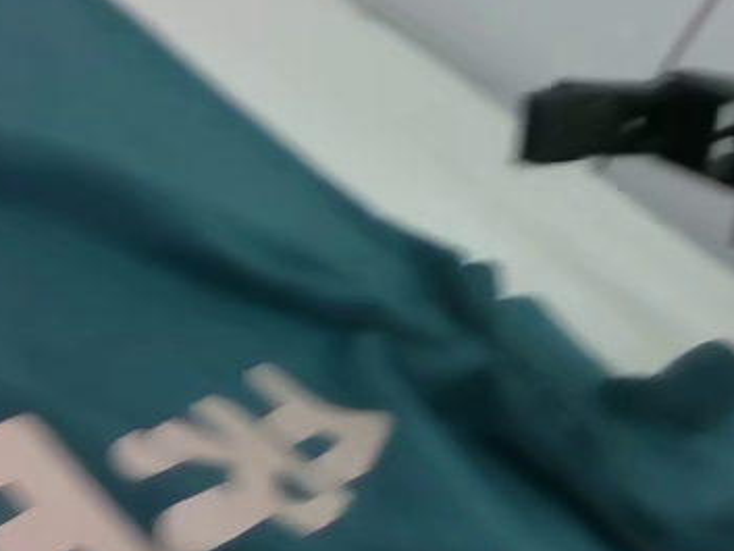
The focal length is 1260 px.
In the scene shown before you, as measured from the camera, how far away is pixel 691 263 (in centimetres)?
78.1

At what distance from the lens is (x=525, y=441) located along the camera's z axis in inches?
15.70

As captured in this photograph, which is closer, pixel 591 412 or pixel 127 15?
pixel 591 412

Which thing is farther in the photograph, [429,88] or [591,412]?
[429,88]

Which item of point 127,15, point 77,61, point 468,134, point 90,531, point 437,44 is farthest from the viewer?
point 437,44

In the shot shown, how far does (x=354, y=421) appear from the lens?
0.37m

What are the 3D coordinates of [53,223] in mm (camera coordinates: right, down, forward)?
(-92, -15, 376)

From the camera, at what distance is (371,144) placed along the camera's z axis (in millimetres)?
640

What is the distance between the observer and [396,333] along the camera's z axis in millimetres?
416

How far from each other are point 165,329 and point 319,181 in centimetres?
18.4

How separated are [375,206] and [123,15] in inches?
5.88

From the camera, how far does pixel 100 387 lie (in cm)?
31.5

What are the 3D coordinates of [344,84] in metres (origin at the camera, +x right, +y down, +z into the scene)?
(-0.013, -0.108, 0.712)

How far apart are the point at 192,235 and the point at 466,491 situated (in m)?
0.12

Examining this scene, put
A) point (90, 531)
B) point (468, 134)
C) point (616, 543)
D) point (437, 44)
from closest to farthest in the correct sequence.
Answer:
1. point (90, 531)
2. point (616, 543)
3. point (468, 134)
4. point (437, 44)

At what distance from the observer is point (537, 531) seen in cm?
37.2

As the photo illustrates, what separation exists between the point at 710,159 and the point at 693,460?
0.554 feet

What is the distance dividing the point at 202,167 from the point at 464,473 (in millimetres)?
174

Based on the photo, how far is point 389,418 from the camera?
37.6cm

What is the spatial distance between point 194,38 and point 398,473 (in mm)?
342

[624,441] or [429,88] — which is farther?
[429,88]

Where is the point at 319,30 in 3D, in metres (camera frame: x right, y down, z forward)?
(-0.030, -0.155, 0.799)

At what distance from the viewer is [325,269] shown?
1.393 ft
